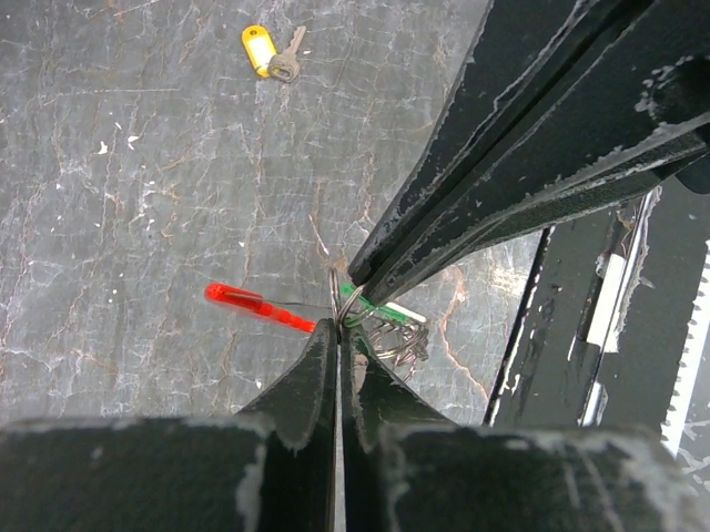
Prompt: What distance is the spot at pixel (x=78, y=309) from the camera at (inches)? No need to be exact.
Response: The depth is 14 in.

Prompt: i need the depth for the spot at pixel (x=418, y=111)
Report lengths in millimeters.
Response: Roughly 384 mm.

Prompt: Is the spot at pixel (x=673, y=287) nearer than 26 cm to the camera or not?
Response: No.

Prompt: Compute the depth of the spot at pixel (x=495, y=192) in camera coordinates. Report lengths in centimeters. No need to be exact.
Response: Looks like 9 cm.

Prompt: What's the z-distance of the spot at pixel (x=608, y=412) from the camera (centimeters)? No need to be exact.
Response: 34 cm.

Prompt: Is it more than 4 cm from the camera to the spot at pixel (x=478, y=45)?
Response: Yes.

